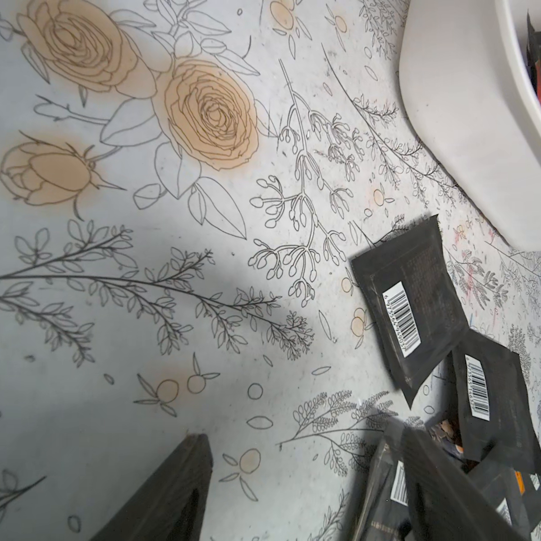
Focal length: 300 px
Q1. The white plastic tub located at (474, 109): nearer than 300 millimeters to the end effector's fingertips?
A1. yep

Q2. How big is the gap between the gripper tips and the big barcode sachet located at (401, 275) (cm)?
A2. The fingertips are 10.8 centimeters from the big barcode sachet located at (401, 275).

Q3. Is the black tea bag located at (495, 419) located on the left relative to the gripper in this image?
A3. nope

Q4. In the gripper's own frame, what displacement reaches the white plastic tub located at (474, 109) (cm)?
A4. Measured from the fingertips in the gripper's frame, the white plastic tub located at (474, 109) lies 9.4 centimeters right, 8.7 centimeters up and 12.2 centimeters forward.

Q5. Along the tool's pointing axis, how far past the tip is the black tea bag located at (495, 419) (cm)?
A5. Looks like 7.5 centimeters.

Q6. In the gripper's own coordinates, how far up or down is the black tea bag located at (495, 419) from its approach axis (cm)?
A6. For the arm to point straight at the black tea bag located at (495, 419), its up/down shift in the end effector's frame is 8.3 centimeters down.

